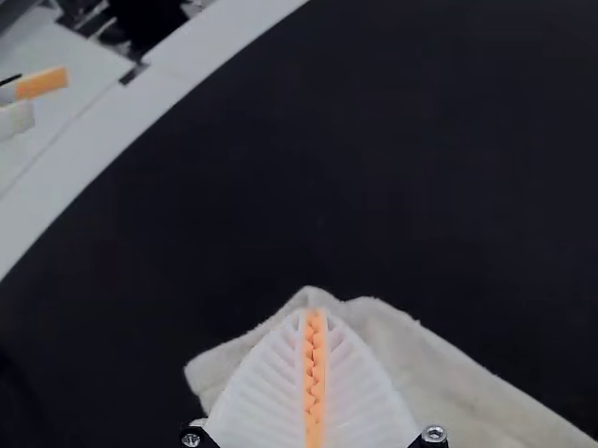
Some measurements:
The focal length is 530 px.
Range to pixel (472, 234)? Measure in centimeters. It's 28.1cm away.
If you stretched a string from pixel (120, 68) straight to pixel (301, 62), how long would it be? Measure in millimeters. Around 363mm.
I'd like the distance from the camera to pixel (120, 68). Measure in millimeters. Around 712mm.
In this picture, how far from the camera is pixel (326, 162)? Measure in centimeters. Depth: 37.3cm.
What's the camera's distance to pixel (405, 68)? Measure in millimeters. That's 408mm.
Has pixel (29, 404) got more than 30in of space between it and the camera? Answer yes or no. no
